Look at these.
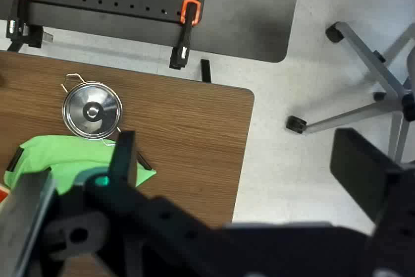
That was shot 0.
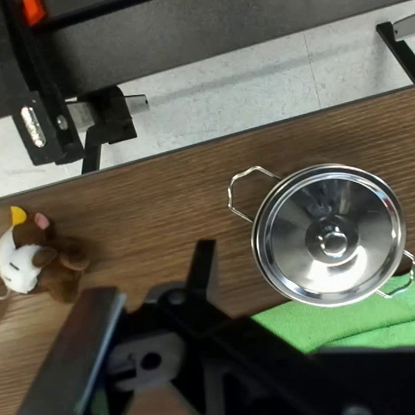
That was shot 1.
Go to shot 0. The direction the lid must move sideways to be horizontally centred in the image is right.
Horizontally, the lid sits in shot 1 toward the right.
